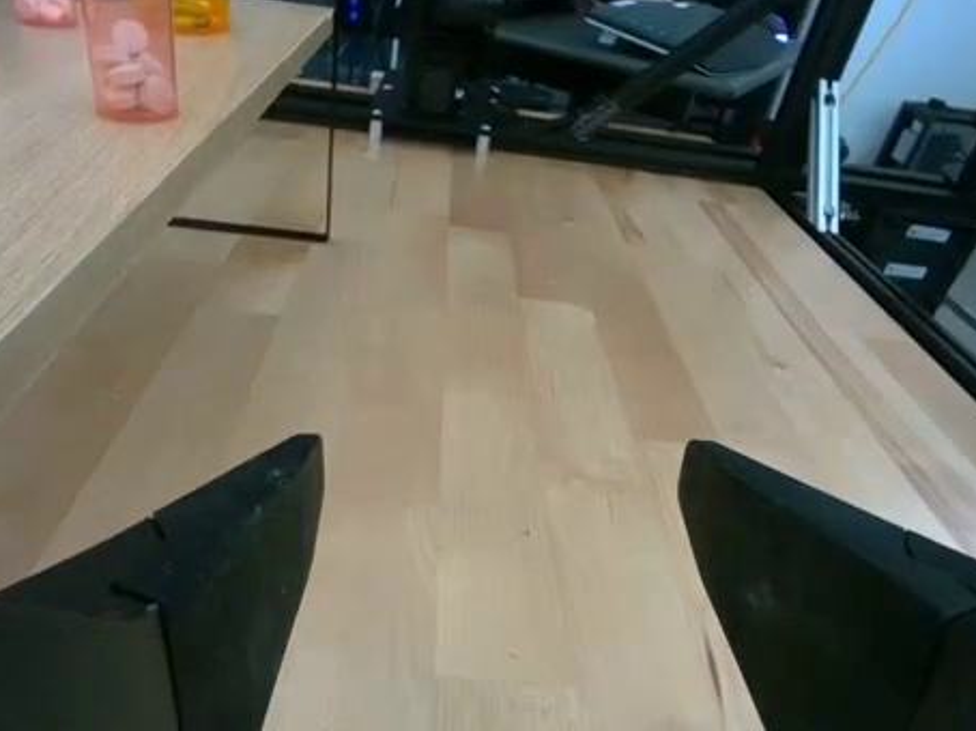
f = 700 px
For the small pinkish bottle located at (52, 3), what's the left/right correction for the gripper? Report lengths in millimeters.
About 169 mm to the left, I think.
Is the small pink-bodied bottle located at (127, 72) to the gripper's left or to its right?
Pretty sure it's left.
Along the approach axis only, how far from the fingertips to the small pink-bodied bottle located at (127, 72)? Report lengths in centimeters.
11.0 cm along the approach axis.
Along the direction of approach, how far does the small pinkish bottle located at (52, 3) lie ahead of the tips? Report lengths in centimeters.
The small pinkish bottle located at (52, 3): 21.4 cm.
